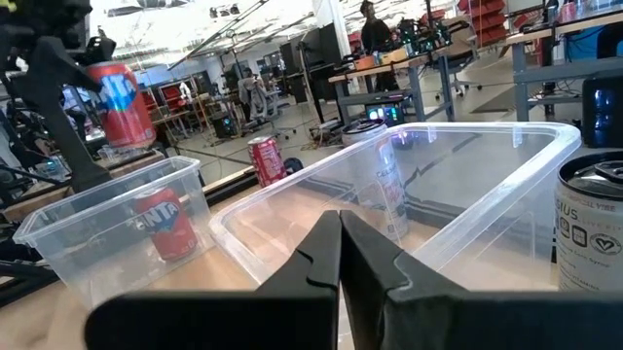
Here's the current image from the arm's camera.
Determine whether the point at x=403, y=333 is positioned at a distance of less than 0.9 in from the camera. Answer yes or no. No.
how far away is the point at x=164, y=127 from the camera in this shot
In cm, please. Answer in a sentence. In camera coordinates, the point at x=164, y=127 has a depth of 532.3 cm.
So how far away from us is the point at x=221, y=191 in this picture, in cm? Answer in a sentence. The range from the camera to the point at x=221, y=191 is 81.4 cm.
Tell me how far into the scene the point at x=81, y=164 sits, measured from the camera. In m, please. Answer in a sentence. Measured from the camera, the point at x=81, y=164 is 0.581 m away.
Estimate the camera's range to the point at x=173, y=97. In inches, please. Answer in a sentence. Looking through the camera, the point at x=173, y=97 is about 211.4 in away.
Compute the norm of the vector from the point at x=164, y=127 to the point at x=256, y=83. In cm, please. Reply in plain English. Straight-line distance, the point at x=164, y=127 to the point at x=256, y=83: 173.1 cm.
